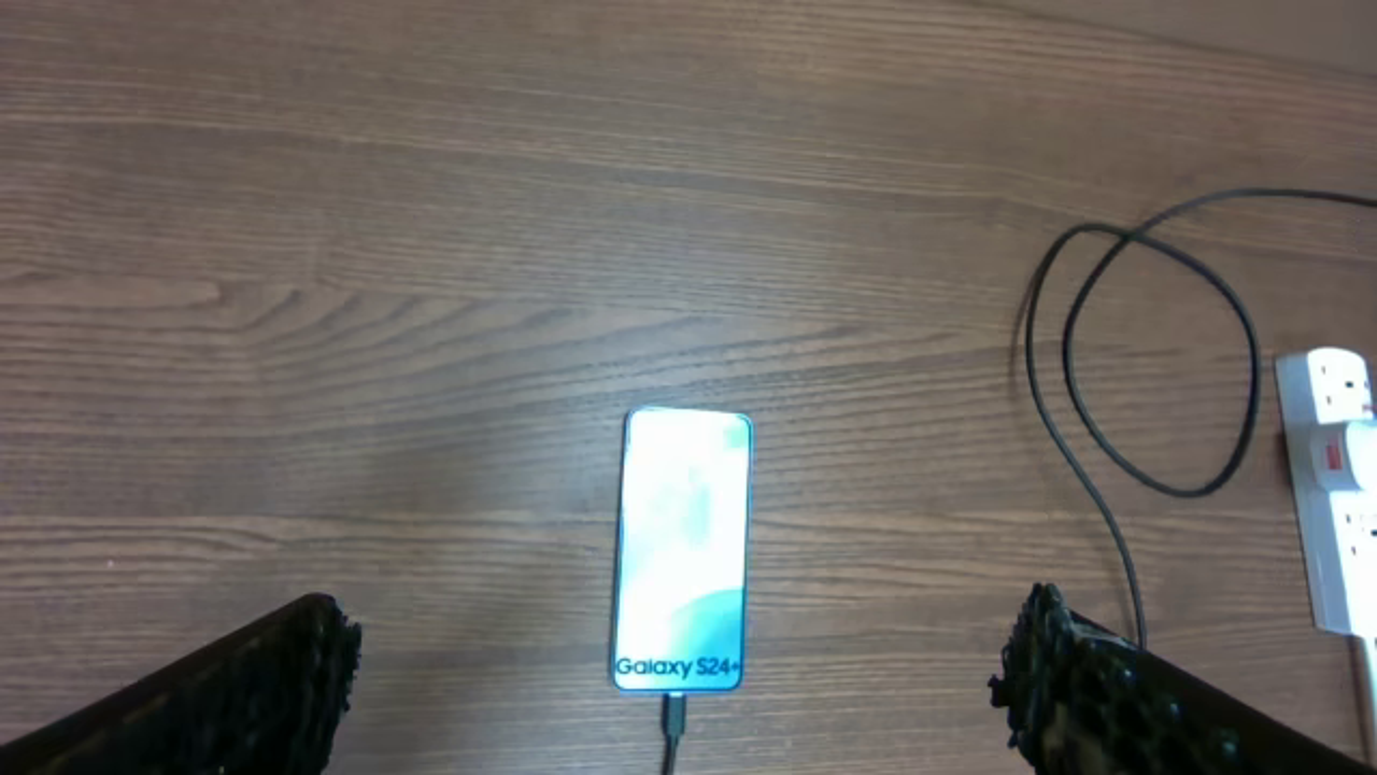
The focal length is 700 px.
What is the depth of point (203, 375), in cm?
36.5
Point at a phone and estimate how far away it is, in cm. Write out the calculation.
Location: (685, 463)
Endpoints: (676, 688), (688, 409)
Span in pixels = sqrt((688 - 676)^2 + (688 - 409)^2) = 279 px
Real span: about 15.8 cm
Depth = focal length * real span / span in pixels = 700 * 15.8 / 279 = 39.6 cm
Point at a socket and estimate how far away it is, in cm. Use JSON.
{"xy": [1322, 375], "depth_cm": 51.3}
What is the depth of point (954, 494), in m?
0.456
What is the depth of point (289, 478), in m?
0.367
